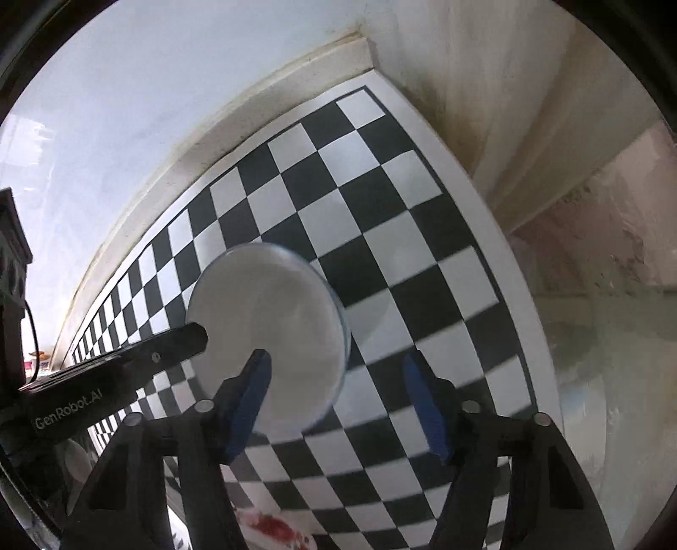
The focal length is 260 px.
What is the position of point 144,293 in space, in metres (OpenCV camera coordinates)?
(-0.262, 0.009, 0.280)

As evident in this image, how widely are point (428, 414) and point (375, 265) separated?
0.14m

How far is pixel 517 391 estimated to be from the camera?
0.16 metres

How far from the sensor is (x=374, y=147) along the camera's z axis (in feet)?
0.66

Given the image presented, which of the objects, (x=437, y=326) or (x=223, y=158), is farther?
(x=223, y=158)

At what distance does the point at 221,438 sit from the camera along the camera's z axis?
63 mm

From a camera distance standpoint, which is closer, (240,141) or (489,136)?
(489,136)

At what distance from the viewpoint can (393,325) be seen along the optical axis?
19.5 centimetres

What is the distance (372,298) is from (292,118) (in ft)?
0.63

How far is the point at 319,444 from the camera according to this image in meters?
0.21

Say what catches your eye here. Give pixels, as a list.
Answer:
- red-patterned dish [275,529]

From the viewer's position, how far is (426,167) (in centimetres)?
18.9

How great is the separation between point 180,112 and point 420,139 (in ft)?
0.69

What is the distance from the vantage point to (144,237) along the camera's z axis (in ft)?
0.91

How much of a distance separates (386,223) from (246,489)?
336 mm

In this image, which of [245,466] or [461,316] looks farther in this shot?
[245,466]

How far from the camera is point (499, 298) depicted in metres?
0.17

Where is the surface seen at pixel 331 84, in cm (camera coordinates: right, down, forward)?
(-0.7, -20.1, 20.1)
